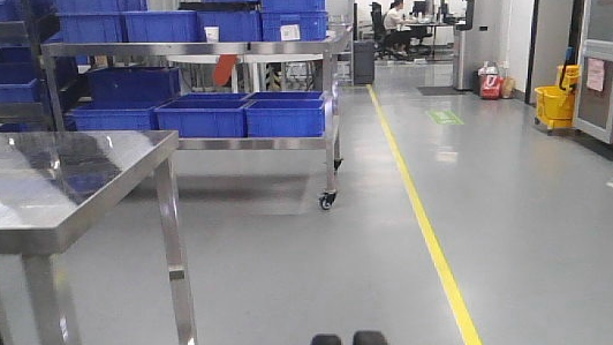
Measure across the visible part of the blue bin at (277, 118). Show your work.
Physical size ≈ 40.6 cm
Edges: (247, 118), (324, 118)
Size in the image = 324 - 247 = 77 px
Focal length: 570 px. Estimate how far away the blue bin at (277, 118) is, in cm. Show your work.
Depth = focal length * physical size / size in the image = 570 * 40.6 / 77 = 300.5 cm
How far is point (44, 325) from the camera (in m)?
0.759
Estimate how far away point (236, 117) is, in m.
2.948
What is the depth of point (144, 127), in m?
2.973
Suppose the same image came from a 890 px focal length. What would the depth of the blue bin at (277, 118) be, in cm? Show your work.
Depth = focal length * physical size / size in the image = 890 * 40.6 / 77 = 469.3 cm
